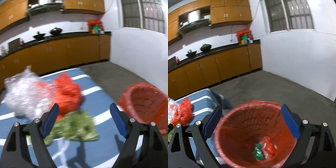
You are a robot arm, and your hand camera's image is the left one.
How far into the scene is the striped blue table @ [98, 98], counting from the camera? 28.5 cm
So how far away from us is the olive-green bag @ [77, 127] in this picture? 17.5 cm
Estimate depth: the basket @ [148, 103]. 33.4 cm
